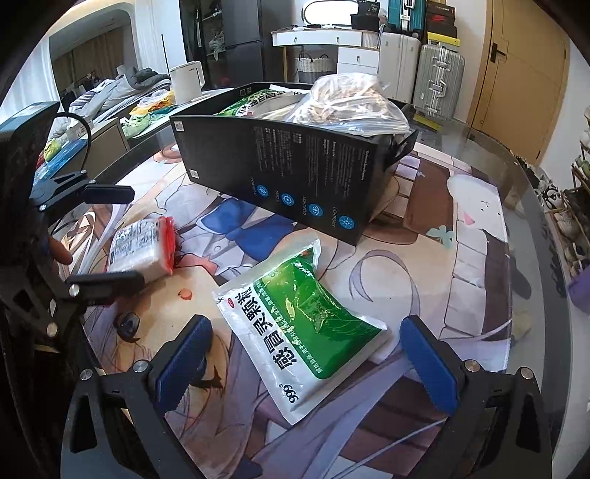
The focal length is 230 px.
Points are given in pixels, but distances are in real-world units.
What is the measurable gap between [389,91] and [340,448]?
7.097 feet

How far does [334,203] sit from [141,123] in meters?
1.028

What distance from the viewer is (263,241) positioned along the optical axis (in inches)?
6.39

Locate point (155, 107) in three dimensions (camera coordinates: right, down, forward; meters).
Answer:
(-0.819, -0.782, 0.974)

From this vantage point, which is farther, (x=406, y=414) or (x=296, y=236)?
(x=296, y=236)

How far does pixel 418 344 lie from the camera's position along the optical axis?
0.277ft

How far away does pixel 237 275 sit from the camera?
14.4 centimetres

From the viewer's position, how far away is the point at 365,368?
0.102m

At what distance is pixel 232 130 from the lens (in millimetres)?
142

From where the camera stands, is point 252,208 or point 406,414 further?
point 252,208

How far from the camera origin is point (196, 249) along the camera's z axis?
0.161 m

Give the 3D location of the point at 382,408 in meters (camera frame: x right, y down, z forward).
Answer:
(0.044, 0.085, 0.086)

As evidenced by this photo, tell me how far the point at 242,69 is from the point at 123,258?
2.588 metres

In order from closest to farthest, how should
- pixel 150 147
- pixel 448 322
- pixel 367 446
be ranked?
pixel 367 446
pixel 448 322
pixel 150 147

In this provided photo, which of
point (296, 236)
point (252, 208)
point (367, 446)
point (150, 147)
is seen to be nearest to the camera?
point (367, 446)

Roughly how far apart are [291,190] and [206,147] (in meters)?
0.088

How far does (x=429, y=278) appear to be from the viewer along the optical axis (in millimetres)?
135

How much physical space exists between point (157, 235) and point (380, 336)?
6.21 inches

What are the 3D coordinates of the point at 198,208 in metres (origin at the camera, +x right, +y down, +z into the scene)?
(-0.087, -0.029, 0.192)

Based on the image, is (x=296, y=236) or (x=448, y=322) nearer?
(x=448, y=322)

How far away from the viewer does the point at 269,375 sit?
100 millimetres

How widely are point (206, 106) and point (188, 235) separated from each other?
0.137 metres

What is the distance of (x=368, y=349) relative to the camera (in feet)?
0.356
